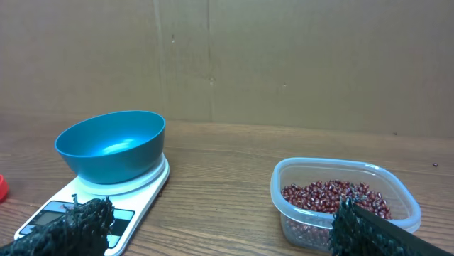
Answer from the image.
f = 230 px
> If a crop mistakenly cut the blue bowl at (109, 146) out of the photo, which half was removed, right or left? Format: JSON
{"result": "left"}
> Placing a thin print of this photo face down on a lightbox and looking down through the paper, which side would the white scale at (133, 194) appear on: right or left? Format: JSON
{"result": "right"}
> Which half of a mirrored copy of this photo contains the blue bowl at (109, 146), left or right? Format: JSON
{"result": "right"}
